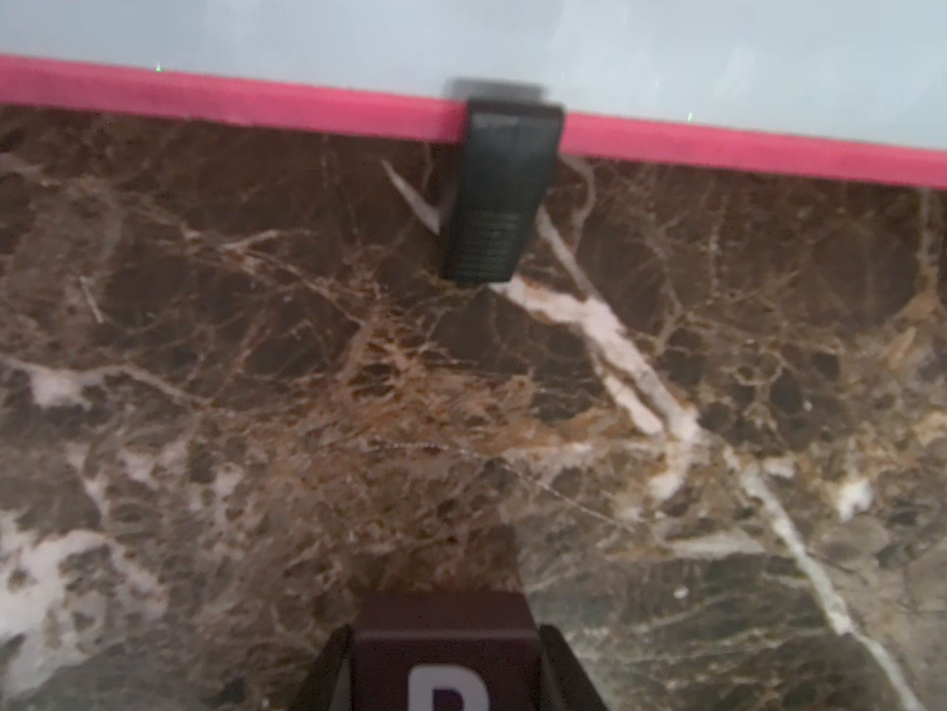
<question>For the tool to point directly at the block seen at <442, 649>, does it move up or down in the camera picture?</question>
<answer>Go up.</answer>
